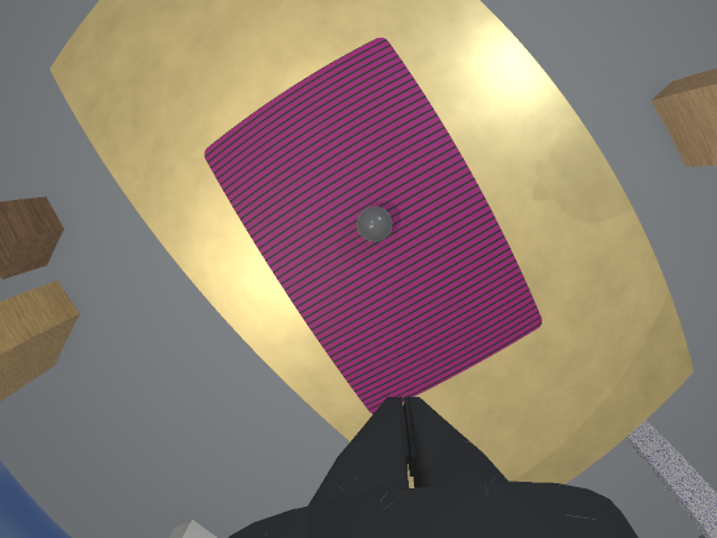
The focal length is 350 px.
- Is the point at (226, 427) or is the ball @ (374, 223) the farther one from the camera?
- The point at (226, 427).
- Estimate how far from the lens the point at (551, 367) is.
- About 17.1 inches.
- Give me the range from the camera to the point at (532, 419).
- About 17.9 inches.
- How much more depth does the point at (9, 210) have than the point at (265, 92)?
- About 24.2 inches.
- please estimate depth for the point at (580, 226)
- About 15.4 inches.
- Estimate how far the point at (532, 419) lies from the ball @ (374, 223) in the physical scene.
- About 15.0 inches.
- what is distance of the point at (406, 59) to the camera
- About 14.5 inches.
- How distant is the point at (226, 427) from the point at (580, 226)?
- About 62.1 inches.
